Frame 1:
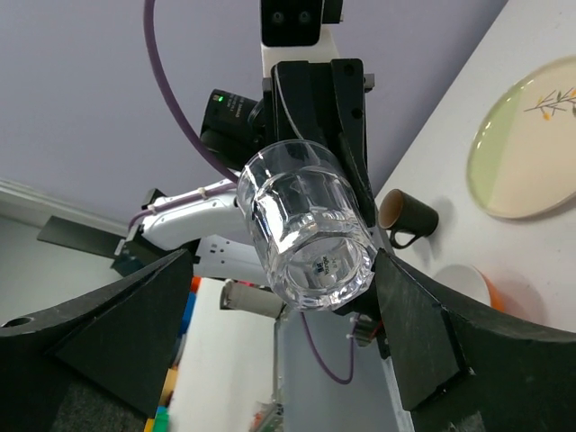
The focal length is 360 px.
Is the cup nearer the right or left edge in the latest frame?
right

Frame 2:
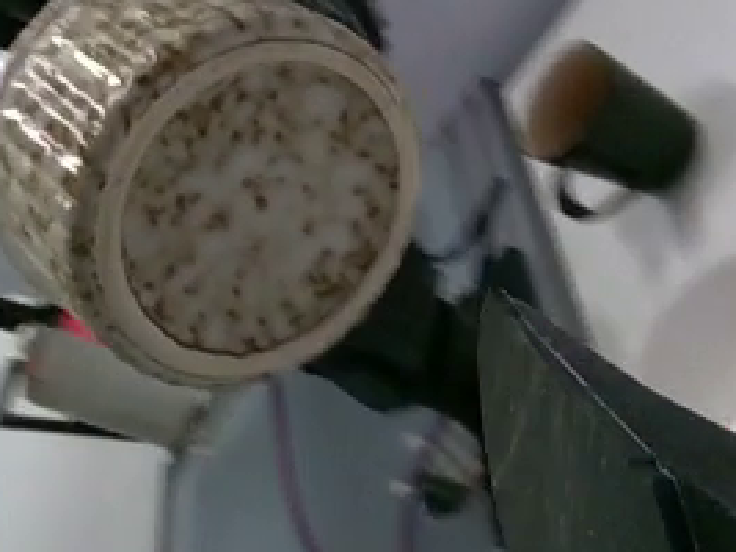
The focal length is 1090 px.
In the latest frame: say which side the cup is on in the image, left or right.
left

